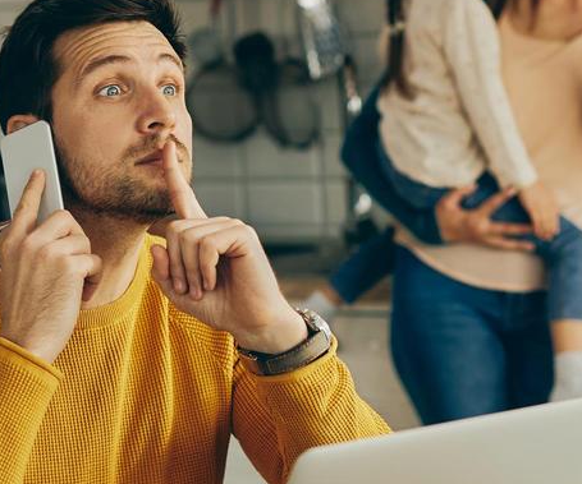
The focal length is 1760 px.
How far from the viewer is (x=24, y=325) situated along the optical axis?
1566 millimetres

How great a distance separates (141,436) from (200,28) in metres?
2.88

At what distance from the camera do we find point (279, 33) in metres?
4.37

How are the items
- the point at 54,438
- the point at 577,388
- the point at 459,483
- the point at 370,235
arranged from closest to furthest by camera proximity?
the point at 459,483 < the point at 54,438 < the point at 577,388 < the point at 370,235

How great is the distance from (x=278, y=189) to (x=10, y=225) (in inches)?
109

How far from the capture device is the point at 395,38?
3.05m

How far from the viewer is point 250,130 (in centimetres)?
439

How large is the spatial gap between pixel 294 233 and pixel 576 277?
5.17ft

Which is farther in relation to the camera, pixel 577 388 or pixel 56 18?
pixel 577 388

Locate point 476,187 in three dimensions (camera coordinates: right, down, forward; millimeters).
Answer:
(314, -93, 2975)

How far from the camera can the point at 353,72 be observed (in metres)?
4.21

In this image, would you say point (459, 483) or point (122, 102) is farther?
point (122, 102)

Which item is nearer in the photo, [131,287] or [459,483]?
[459,483]

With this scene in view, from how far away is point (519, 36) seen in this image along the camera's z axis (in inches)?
121

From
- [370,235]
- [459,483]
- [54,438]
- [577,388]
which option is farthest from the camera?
[370,235]

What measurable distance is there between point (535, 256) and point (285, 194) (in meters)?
1.52

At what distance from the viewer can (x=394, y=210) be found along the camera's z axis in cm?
302

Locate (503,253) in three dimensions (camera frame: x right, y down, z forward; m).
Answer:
(0.36, 0.02, 2.94)

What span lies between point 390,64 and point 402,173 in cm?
19

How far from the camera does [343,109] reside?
427cm

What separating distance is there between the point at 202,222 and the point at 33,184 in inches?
6.3

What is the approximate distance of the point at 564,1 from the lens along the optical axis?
309 cm

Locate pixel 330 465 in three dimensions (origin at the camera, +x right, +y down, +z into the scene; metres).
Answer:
(0.03, 0.15, 1.19)
